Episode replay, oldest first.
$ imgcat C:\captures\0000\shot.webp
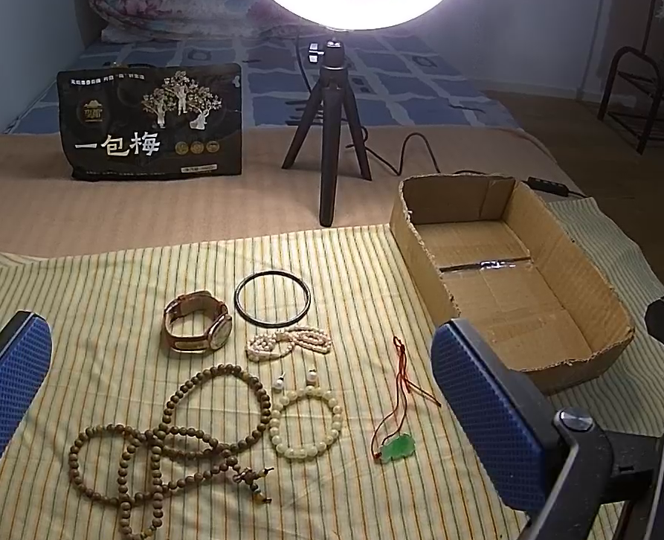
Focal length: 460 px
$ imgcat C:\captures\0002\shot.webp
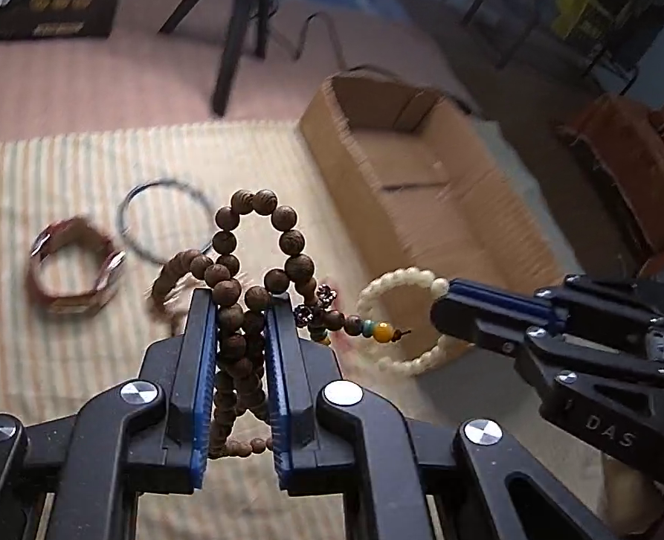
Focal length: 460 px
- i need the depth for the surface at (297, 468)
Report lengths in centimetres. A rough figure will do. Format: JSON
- {"answer_cm": 7}
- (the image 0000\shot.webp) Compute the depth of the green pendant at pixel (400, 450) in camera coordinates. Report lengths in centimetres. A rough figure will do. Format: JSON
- {"answer_cm": 33}
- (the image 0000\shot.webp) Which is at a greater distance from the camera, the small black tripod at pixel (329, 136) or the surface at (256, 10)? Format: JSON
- {"answer": "surface at (256, 10)"}
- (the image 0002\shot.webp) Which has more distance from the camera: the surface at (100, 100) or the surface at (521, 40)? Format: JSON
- {"answer": "surface at (521, 40)"}
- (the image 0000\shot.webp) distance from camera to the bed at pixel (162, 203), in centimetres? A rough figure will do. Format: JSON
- {"answer_cm": 51}
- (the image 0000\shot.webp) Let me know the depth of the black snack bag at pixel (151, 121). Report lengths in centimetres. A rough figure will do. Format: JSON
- {"answer_cm": 50}
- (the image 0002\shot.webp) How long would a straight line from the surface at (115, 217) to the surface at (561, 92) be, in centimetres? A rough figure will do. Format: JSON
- {"answer_cm": 243}
